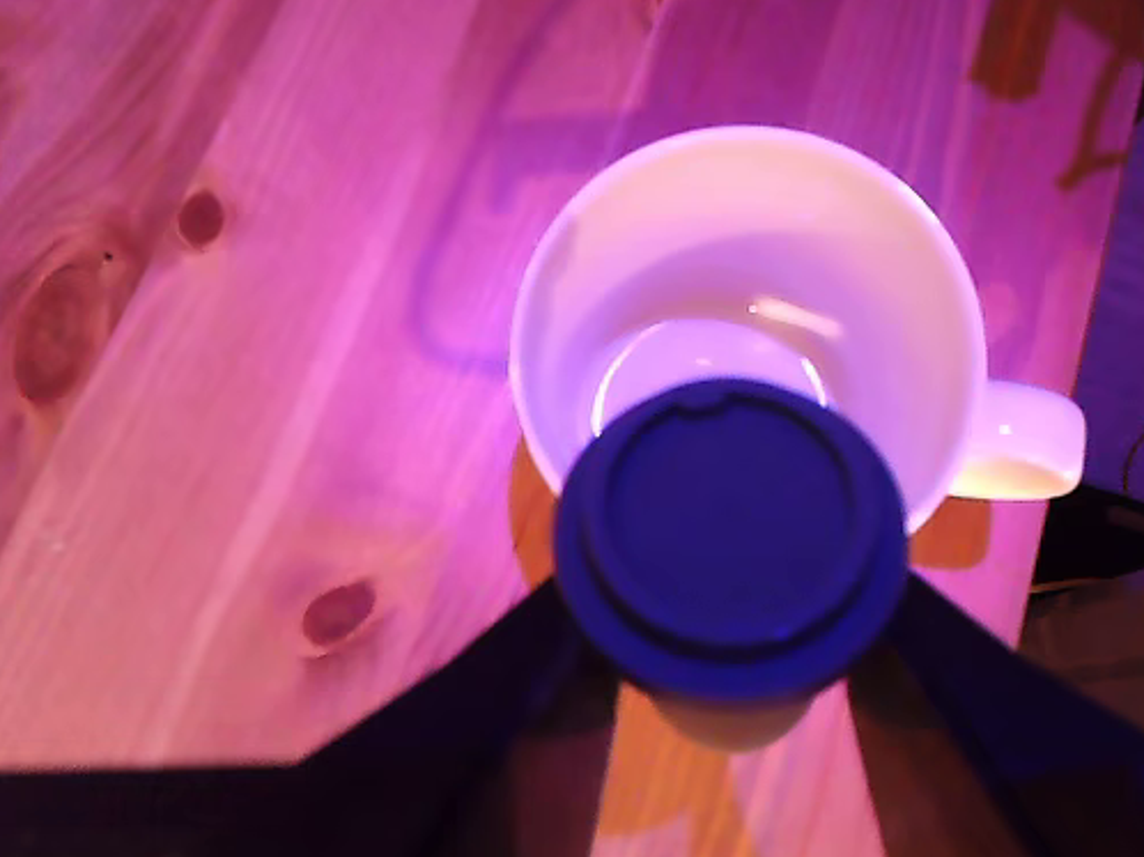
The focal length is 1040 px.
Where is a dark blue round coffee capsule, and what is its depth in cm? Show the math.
Location: (731, 541)
Opposite edges: (554, 543), (903, 543)
Apparent size = 903 − 554 = 349 px
Actual size ≈ 2.9 cm
Depth = focal length × actual size ÷ apparent size = 1040 × 2.9 ÷ 349 = 8.6 cm
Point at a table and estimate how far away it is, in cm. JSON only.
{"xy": [288, 116], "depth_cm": 26.8}
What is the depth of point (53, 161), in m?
0.260
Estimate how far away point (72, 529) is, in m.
0.237
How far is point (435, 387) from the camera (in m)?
0.252
